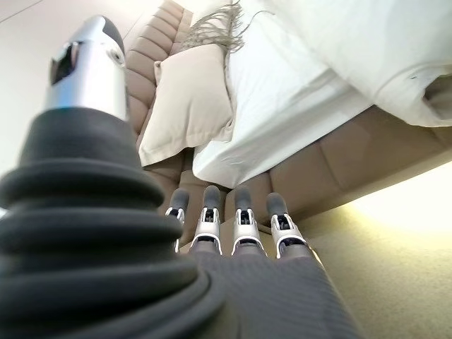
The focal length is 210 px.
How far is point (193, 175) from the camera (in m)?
0.868
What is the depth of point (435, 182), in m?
0.516
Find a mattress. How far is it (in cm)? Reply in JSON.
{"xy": [289, 99], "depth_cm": 55.3}
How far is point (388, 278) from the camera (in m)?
0.535
